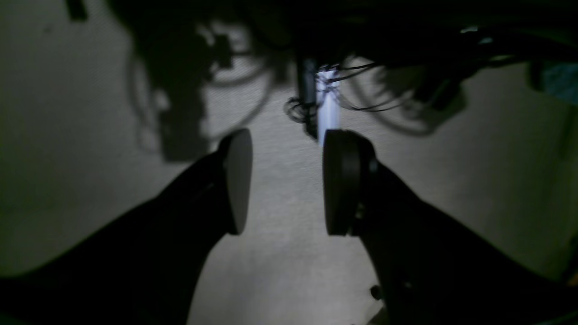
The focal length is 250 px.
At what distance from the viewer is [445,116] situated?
0.710 ft
